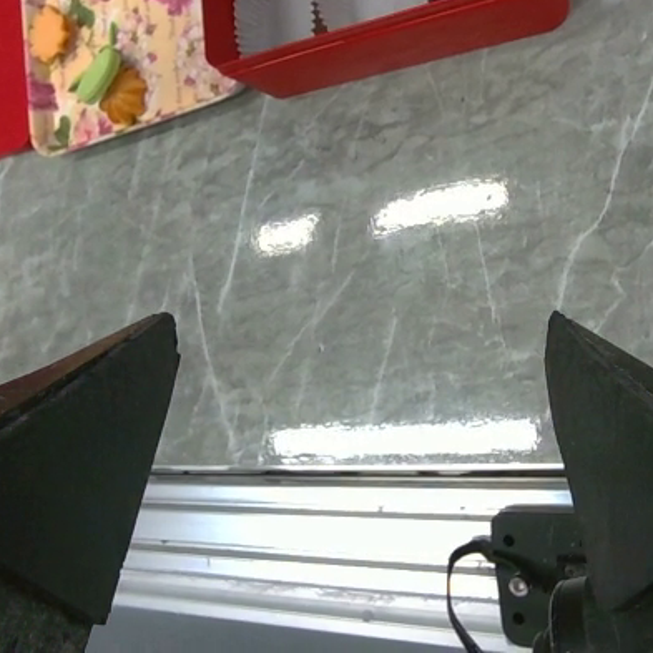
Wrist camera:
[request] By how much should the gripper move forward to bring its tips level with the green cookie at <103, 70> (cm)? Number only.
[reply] 31.5
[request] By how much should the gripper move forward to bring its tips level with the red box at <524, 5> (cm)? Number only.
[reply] 22.0
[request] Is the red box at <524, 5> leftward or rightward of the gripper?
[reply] right
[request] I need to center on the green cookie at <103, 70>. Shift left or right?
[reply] left
